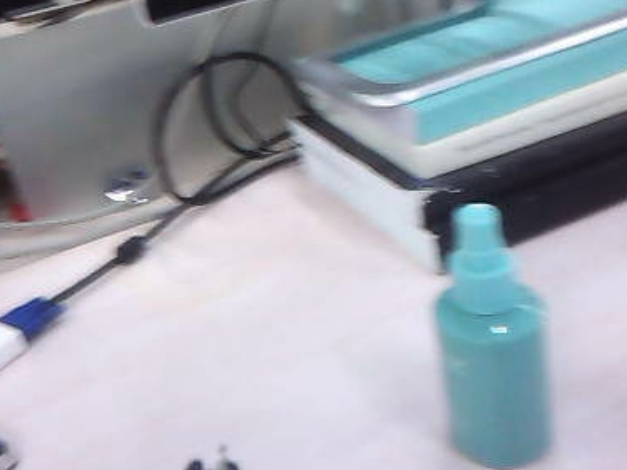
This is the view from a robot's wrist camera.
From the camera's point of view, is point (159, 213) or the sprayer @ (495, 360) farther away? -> point (159, 213)
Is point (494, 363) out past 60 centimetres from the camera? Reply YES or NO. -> NO.
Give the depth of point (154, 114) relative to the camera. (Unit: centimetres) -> 63.7
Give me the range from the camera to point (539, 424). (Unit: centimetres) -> 33.8
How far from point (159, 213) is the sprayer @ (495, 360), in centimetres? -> 38.0
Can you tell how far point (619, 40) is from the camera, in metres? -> 0.534
